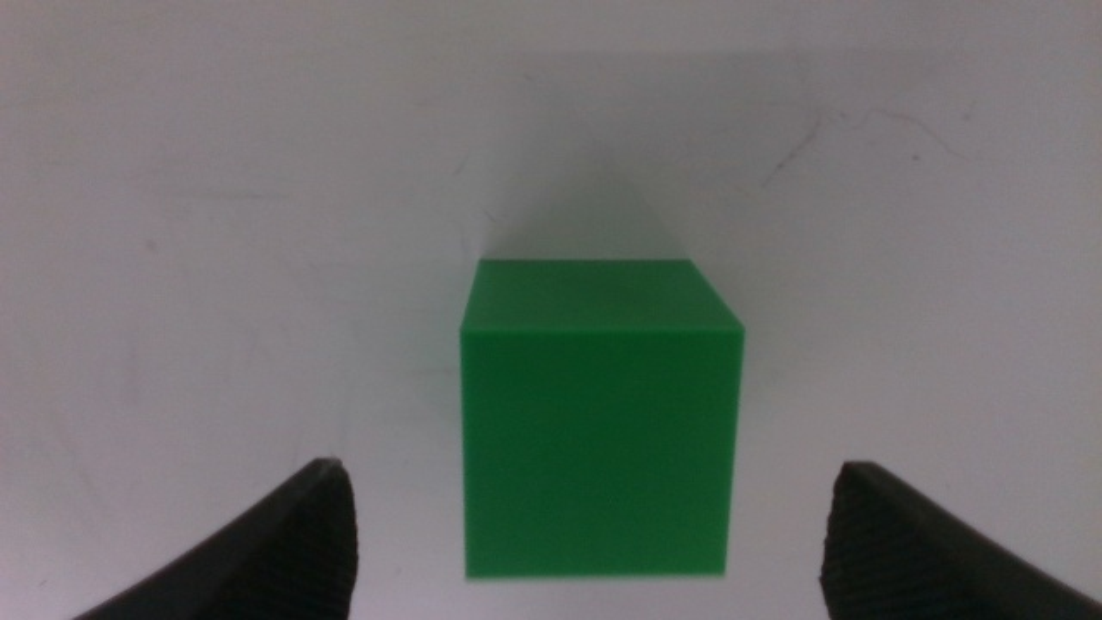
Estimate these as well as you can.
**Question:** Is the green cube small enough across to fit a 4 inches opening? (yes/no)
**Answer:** yes

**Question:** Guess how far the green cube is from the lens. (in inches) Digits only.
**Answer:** 5.4

